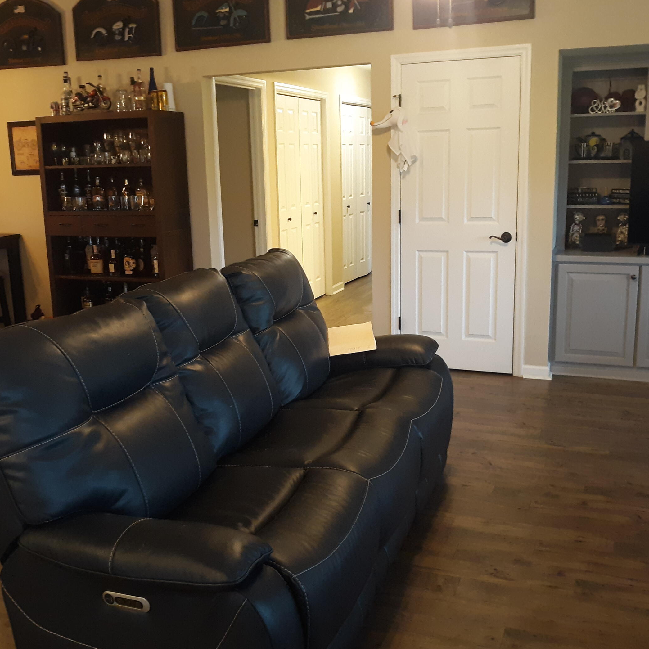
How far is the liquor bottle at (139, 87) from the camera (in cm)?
527.9
